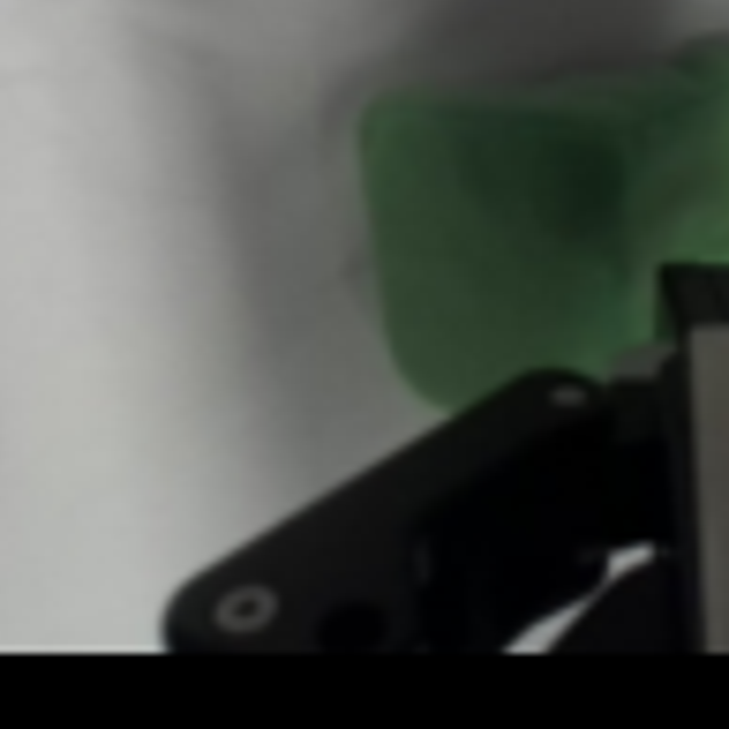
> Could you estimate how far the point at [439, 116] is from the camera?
Approximately 187mm
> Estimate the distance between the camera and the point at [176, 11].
Approximately 206mm
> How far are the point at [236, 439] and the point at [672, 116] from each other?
Approximately 139mm
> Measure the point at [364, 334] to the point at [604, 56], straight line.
Approximately 91mm
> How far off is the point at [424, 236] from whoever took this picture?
Approximately 201mm
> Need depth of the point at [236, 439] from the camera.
Approximately 250mm
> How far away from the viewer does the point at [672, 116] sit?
Approximately 172mm
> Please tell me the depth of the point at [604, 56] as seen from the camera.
Approximately 199mm
